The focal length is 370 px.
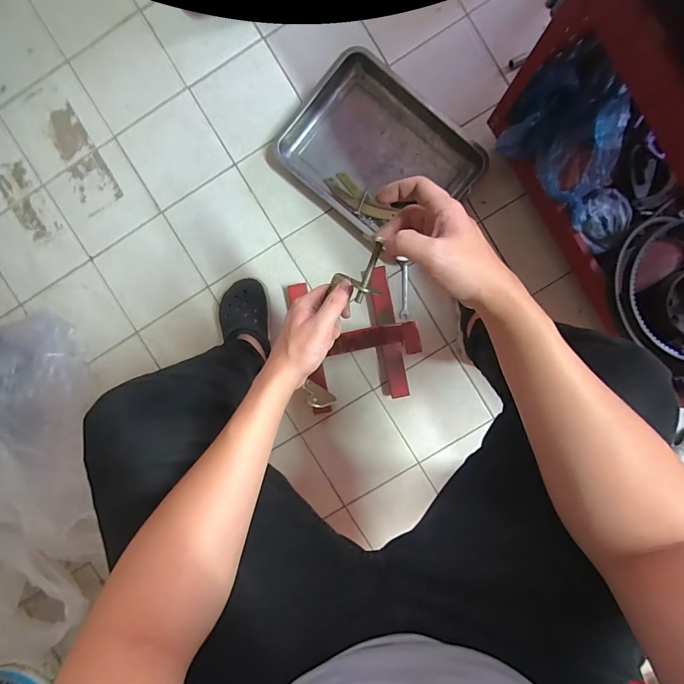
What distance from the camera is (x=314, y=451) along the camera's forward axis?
33.68 inches

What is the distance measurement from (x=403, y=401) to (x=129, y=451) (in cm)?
60.2

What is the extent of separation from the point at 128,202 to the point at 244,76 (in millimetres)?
372

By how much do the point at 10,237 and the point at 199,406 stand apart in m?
0.803

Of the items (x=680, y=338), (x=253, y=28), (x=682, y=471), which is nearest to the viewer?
(x=682, y=471)

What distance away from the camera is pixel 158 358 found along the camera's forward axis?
0.856 meters

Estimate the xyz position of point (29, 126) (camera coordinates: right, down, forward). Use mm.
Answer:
(-683, -470, 806)

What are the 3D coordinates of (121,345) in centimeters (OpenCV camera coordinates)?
(-50.7, 0.9, 85.1)

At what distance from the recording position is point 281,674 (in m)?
0.312

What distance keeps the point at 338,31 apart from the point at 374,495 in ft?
3.377

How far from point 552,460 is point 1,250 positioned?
3.694 ft

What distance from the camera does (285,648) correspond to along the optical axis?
0.324m

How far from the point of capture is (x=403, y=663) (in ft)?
0.967

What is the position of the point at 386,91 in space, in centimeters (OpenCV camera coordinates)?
(9.2, -52.2, 77.0)

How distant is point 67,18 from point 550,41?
94.0 cm

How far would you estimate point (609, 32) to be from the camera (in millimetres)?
426

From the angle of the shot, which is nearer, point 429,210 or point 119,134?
point 429,210

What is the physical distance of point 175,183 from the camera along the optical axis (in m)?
0.815

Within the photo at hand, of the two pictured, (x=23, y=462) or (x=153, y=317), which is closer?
(x=23, y=462)

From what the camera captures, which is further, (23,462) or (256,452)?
(23,462)

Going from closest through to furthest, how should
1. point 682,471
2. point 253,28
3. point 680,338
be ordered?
point 682,471
point 680,338
point 253,28

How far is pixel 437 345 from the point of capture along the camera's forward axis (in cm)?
82.8

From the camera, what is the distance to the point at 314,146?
31.66 inches
